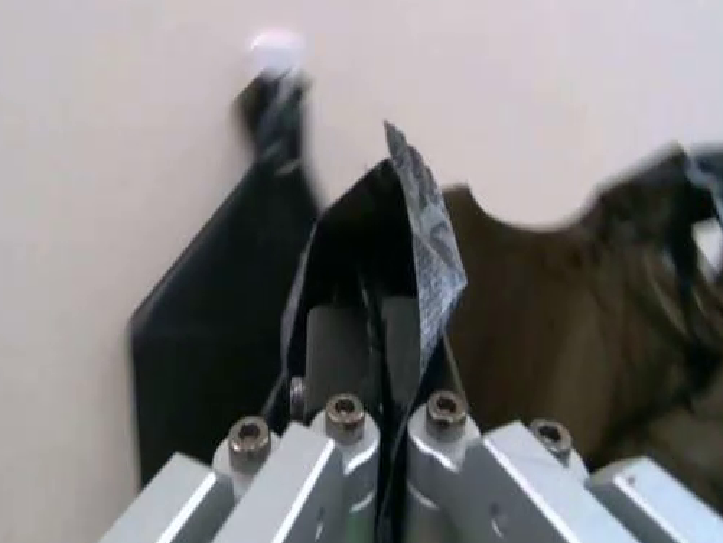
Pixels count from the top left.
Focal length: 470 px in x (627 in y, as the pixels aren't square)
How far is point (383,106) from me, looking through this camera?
About 51.1cm from the camera.
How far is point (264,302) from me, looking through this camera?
About 43.9cm from the camera.
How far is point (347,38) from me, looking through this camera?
About 47.7cm from the camera.
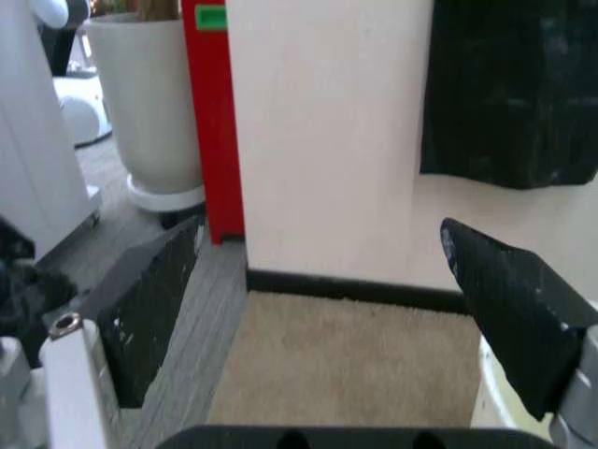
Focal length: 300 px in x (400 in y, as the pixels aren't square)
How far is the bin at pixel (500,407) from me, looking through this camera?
About 31.5cm from the camera.
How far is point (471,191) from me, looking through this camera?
About 64.0cm from the camera.
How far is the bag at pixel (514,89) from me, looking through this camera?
About 49.2cm from the camera.
